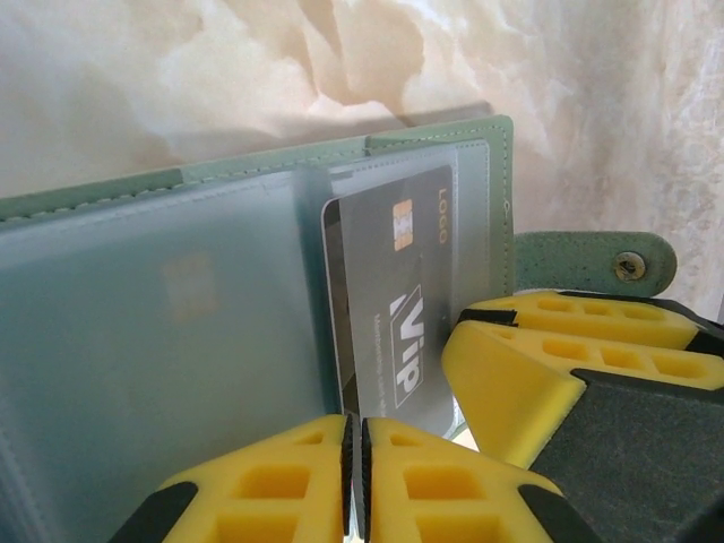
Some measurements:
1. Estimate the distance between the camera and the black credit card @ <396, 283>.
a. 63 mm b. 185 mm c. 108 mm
c
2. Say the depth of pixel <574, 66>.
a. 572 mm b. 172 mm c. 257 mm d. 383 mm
b
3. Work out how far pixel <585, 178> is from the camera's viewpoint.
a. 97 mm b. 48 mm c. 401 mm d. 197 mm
d
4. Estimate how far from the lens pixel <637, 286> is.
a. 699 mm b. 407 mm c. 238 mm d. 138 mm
d
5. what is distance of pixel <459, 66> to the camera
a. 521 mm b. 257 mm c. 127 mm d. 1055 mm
c
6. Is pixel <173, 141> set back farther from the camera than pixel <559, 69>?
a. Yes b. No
b
